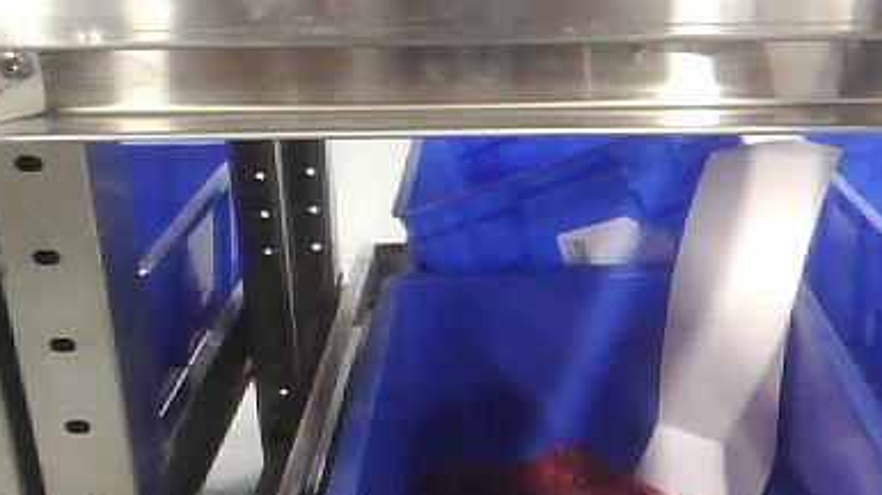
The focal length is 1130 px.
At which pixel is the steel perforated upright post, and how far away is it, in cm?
(65, 312), 55.3 cm
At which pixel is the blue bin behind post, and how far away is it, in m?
(177, 271), 1.111 m
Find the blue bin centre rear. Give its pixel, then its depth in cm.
(491, 200), 100.1 cm
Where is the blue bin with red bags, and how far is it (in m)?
(415, 374), 0.983 m
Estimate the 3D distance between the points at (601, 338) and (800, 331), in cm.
17.1
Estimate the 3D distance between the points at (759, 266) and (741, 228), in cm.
3.6
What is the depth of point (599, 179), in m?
0.976
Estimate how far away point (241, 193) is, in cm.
128.3
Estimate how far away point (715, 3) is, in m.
0.350
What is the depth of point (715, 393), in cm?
94.4
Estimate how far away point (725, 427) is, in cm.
95.2
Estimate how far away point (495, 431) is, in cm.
99.1
